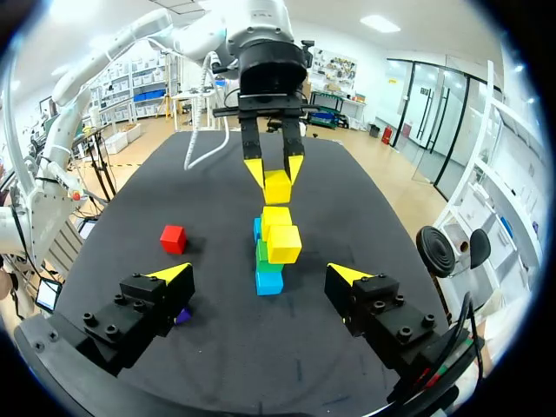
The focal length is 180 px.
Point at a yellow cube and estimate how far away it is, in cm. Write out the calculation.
Location: (284, 239)
Opposite edges: (284, 226), (284, 263)
Size in the image = 263 - 226 = 37 px
Actual size ≈ 3.9 cm
Depth = focal length · actual size / size in the image = 180 · 3.9 / 37 = 19.0 cm
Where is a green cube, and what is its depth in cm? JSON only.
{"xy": [263, 267], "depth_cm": 20.4}
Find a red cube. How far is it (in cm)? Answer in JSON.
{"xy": [172, 239], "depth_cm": 23.3}
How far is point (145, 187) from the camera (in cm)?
36.0
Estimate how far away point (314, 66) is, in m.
3.325
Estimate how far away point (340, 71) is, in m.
3.345
